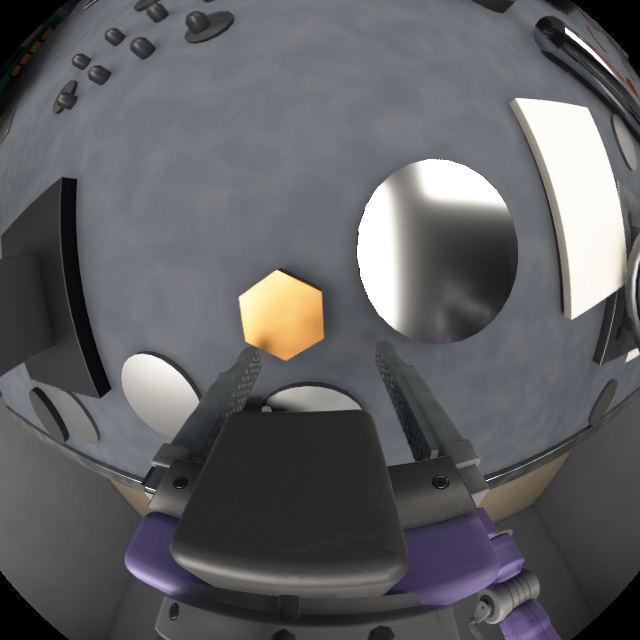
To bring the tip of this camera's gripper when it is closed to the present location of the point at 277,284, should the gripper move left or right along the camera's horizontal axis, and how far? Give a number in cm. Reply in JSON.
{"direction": "left", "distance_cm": 2.7}

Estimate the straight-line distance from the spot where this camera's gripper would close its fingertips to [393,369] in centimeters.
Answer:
5.9

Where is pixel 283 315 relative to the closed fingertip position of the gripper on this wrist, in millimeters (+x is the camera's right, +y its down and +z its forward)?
(-24, -28, 5)

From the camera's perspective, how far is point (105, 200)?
156 mm

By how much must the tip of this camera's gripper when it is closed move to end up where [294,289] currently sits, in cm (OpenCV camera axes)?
(-1.6, -4.5, 0.0)

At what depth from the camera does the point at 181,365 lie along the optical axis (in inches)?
8.13

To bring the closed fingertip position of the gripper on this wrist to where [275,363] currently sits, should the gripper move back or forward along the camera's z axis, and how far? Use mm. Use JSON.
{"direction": "forward", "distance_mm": 37}

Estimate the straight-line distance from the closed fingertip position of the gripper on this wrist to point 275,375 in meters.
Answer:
0.060

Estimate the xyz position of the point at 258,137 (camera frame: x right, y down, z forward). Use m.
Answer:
(-0.047, -0.141, 0.148)

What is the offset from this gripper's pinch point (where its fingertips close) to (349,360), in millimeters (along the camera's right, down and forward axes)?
(27, 9, 35)

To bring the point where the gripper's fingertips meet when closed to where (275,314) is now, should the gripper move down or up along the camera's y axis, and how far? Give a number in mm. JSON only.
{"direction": "up", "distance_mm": 28}

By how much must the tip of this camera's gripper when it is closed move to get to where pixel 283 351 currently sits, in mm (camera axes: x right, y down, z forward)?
(-25, -1, 14)

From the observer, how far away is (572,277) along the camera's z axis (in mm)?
155

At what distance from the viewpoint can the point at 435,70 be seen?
120 mm

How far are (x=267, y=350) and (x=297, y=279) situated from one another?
0.190 feet

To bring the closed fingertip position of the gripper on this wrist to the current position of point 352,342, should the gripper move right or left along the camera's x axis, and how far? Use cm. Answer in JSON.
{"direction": "right", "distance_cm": 2.8}

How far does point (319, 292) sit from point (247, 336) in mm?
63

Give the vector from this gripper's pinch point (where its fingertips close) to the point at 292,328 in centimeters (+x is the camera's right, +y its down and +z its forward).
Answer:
(-1.8, -1.8, 0.8)

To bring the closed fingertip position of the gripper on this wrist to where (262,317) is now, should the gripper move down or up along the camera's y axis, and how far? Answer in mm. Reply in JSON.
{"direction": "up", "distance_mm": 26}

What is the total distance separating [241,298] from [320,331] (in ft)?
0.202
